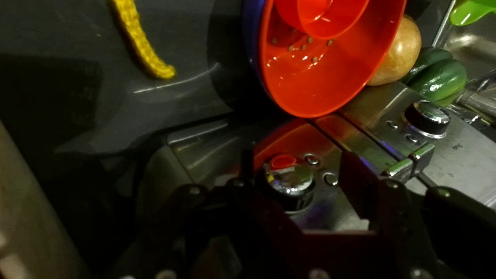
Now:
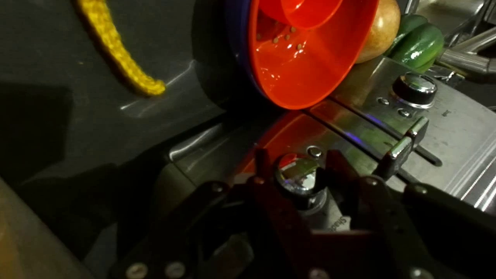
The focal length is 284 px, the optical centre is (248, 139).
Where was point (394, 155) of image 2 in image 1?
[391, 174]
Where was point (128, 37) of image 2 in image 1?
[146, 19]
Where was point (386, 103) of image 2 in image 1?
[395, 127]
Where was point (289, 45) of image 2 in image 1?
[304, 57]
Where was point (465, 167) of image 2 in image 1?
hidden
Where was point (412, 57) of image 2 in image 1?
[431, 89]
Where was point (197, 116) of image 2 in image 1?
[203, 109]
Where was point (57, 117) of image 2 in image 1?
[68, 83]
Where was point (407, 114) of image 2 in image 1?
[415, 141]
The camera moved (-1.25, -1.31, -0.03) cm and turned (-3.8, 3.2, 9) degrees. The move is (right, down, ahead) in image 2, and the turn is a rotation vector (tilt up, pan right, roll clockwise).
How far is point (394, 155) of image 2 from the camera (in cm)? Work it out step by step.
Same point in image 1: (391, 174)
Lens distortion: small
With the camera's turn undone = (391, 174) rotated by (3.8, -3.2, -9) degrees = (373, 134)
Disparity in x = 373 - 394 = -21 px
Pixels from centre = 373 - 248 = 125 px
Depth = (focal length * move right - pixels from centre * move ahead) / disparity = (284 * (-1.25) - 125 * (-0.03)) / (-21) = (-355 - (-3.75)) / (-21) = -351.25 / (-21) = 16.7 cm
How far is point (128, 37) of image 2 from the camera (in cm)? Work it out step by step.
Same point in image 1: (146, 19)
Lens distortion: small
With the camera's turn undone = (146, 19) rotated by (3.8, -3.2, -9) degrees = (104, 13)
Disparity in x = 104 - 128 = -24 px
Pixels from centre = 104 - 248 = -144 px
Depth = (focal length * move right - pixels from centre * move ahead) / disparity = (284 * (-1.25) - (-144) * (-0.03)) / (-24) = (-355 - 4.32) / (-24) = -359.32 / (-24) = 15.0 cm
